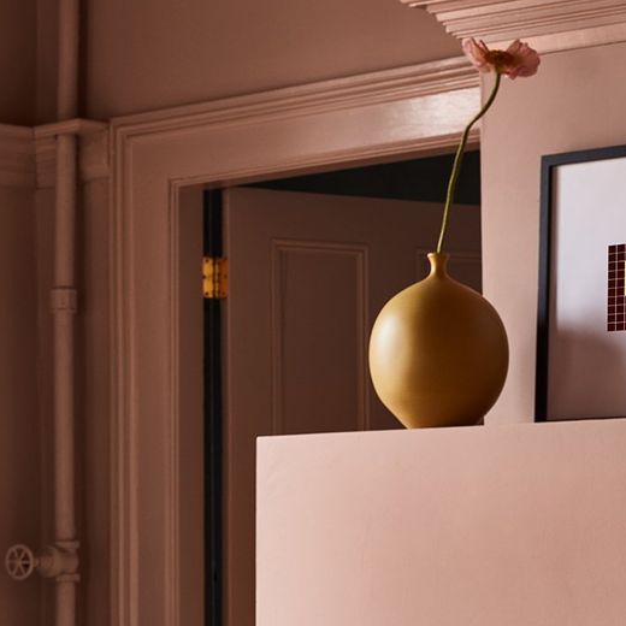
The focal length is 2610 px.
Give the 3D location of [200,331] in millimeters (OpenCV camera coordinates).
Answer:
(-262, 43, 6090)

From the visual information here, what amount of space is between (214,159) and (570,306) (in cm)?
207

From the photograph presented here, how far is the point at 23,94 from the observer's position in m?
6.40

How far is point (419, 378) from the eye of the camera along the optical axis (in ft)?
12.5

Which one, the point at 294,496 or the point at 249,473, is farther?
the point at 249,473

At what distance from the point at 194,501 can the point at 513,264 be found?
205 cm

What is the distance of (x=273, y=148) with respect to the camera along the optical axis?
5.82 m

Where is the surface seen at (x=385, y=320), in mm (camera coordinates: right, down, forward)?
(108, 12, 3887)

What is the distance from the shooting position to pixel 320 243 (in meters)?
6.38

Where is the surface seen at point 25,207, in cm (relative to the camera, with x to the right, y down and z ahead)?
(-70, -26, 634)

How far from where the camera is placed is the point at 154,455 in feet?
19.7

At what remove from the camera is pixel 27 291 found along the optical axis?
633 centimetres

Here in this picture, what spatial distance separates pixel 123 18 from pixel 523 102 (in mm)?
2245

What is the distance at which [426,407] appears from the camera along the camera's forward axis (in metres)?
3.82

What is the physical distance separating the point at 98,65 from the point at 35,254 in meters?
0.49

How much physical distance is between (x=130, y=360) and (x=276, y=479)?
2.11 meters

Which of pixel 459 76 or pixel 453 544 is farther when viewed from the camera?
pixel 459 76

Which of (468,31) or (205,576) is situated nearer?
(468,31)

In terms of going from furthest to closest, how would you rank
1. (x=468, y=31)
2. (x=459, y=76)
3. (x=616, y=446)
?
(x=459, y=76) → (x=468, y=31) → (x=616, y=446)

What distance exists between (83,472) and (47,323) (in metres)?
0.38

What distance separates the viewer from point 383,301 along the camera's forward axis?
647 cm

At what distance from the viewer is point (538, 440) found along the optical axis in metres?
3.58

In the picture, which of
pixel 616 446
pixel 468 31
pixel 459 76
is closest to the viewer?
pixel 616 446
